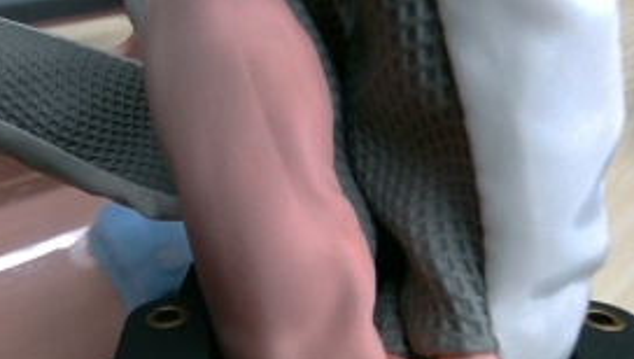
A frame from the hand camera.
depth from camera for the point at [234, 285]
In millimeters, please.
60 mm

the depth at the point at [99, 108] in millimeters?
83 mm

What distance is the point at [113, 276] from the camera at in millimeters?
212 mm

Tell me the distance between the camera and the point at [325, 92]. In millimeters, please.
62 mm

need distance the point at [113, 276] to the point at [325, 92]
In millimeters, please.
181 mm

